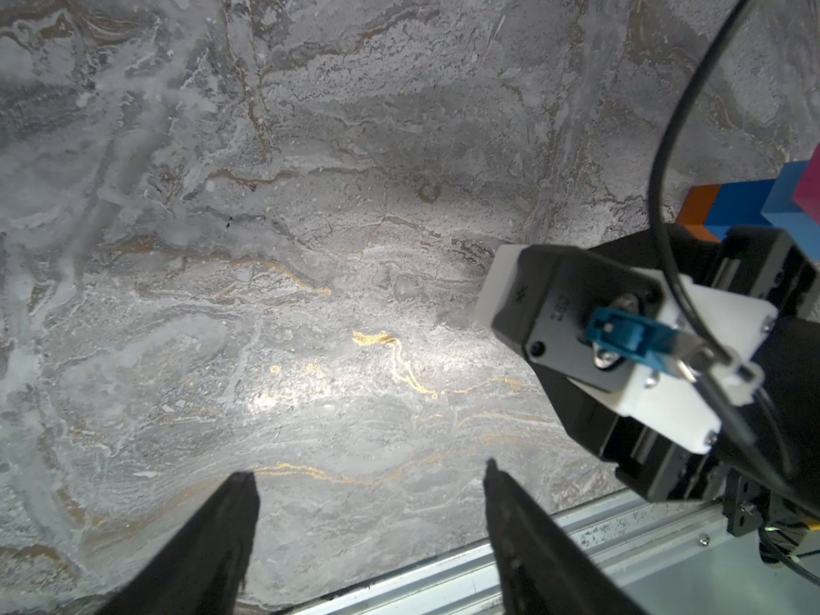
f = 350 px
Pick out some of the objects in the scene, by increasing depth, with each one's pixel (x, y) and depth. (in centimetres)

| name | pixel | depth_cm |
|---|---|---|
| blue block | [737, 203] | 23.3 |
| orange block | [699, 201] | 25.6 |

